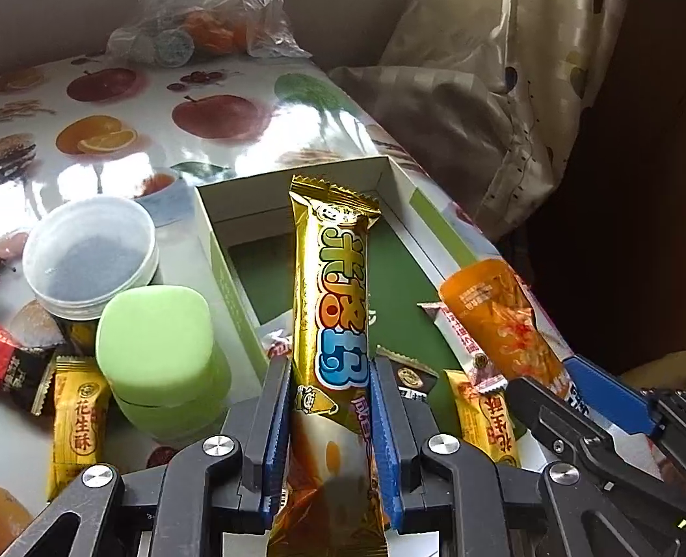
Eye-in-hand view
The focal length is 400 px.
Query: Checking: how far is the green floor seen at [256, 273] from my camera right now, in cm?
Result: roughly 24.0 cm
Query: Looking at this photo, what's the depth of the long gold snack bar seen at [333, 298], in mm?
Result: roughly 121 mm
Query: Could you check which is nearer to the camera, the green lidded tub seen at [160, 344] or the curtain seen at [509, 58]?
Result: the green lidded tub
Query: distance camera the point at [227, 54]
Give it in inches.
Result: roughly 16.5 in
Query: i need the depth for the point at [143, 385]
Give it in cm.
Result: roughly 12.7 cm
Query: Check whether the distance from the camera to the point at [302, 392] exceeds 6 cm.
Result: yes
